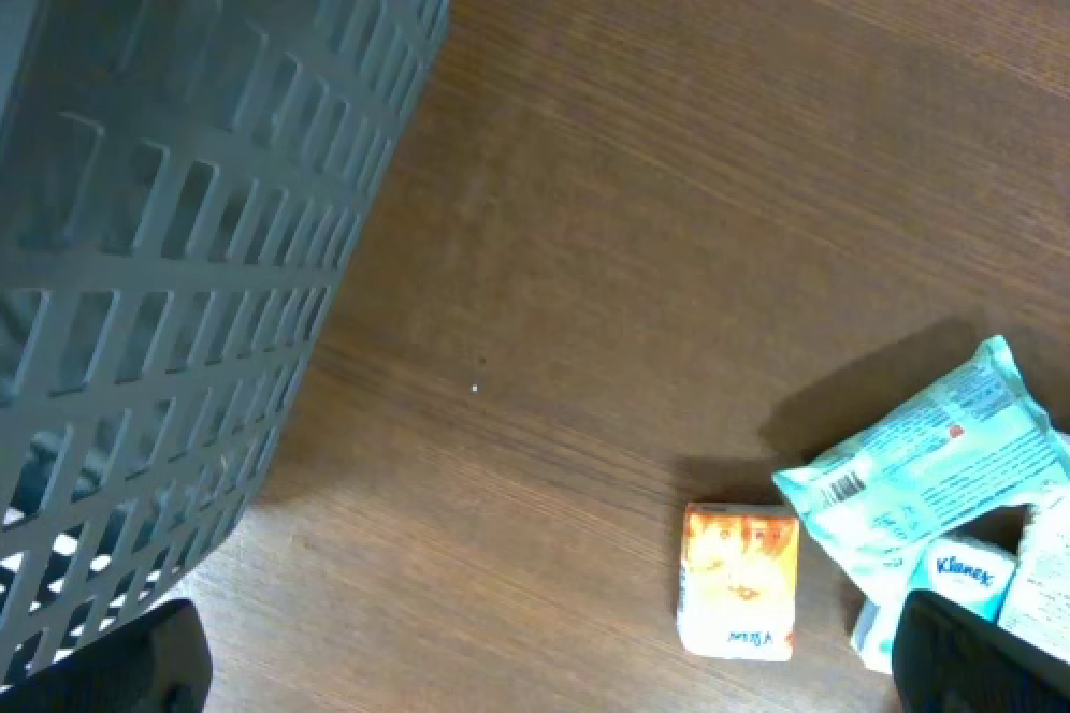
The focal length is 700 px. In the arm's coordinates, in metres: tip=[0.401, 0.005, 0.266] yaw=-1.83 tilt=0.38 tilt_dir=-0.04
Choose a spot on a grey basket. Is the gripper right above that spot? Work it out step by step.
Grey basket: at (140, 142)
Where the gripper would land: (601, 410)
Offset right in the picture ≈ -0.102 m
Offset up in the picture ≈ 0.084 m
Picture right, in the arm's axes = (cos(yaw), sin(yaw)) = (cos(-1.83), sin(-1.83)) = (-0.256, -0.967)
Picture up, in the arm's axes = (-sin(yaw), cos(yaw)) = (0.967, -0.256)
Move = offset right * picture right + offset up * picture up = -0.102 * (-0.256, -0.967) + 0.084 * (0.967, -0.256) = (0.107, 0.077) m
New position = tip + move = (0.401, 0.005) + (0.107, 0.077) = (0.508, 0.082) m
Length of the move = sqrt(0.107^2 + 0.077^2) = 0.132 m
Lined up (within 0.02 m)? 0.132 >= 0.02, so no
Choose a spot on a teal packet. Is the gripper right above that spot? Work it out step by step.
Teal packet: at (963, 454)
Where the gripper would land: (601, 410)
Offset right in the picture ≈ 0.167 m
Offset up in the picture ≈ -0.012 m
Picture right, in the arm's axes = (cos(yaw), sin(yaw)) = (cos(-1.83), sin(-1.83)) = (-0.256, -0.967)
Picture up, in the arm's axes = (-sin(yaw), cos(yaw)) = (0.967, -0.256)
Move = offset right * picture right + offset up * picture up = 0.167 * (-0.256, -0.967) + (-0.012) * (0.967, -0.256) = (-0.054, -0.158) m
New position = tip + move = (0.401, 0.005) + (-0.054, -0.158) = (0.347, -0.153) m
Length of the move = sqrt((-0.054)^2 + (-0.158)^2) = 0.167 m
Lined up (within 0.02 m)? 0.167 >= 0.02, so no
